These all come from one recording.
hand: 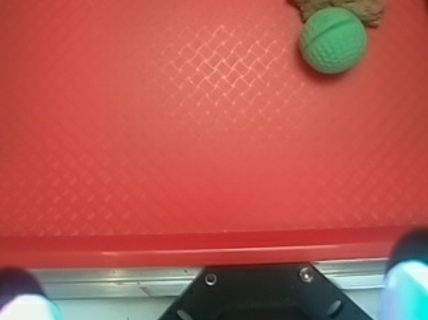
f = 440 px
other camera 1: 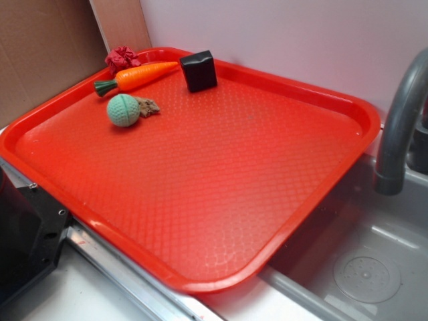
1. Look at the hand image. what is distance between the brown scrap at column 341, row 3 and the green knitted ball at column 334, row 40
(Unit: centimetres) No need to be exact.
4 cm
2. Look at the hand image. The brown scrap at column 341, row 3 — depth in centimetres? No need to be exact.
28 cm
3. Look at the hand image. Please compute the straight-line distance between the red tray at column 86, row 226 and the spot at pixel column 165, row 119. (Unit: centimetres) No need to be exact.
9 cm
